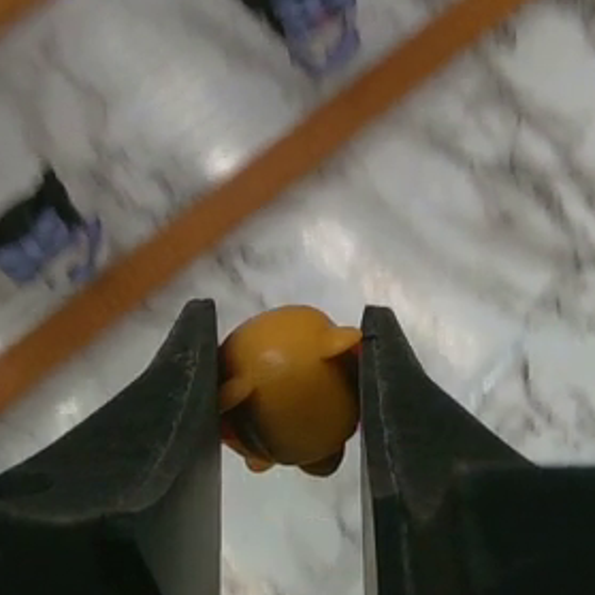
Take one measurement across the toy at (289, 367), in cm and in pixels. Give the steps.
Actual size ~ 2.4 cm
Opposite edges: (286, 462), (292, 305)
Size in the image = sqrt((292 - 286)**2 + (462 - 305)**2) = 157 px
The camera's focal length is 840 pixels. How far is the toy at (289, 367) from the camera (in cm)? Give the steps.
Depth = focal length * actual size / size in the image = 840 * 2.4 / 157 = 12.8 cm
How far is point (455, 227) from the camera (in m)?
0.366
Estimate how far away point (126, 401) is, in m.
0.099
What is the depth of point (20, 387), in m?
0.346
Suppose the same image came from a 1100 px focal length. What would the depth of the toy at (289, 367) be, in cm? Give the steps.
Depth = focal length * actual size / size in the image = 1100 * 2.4 / 157 = 16.8 cm
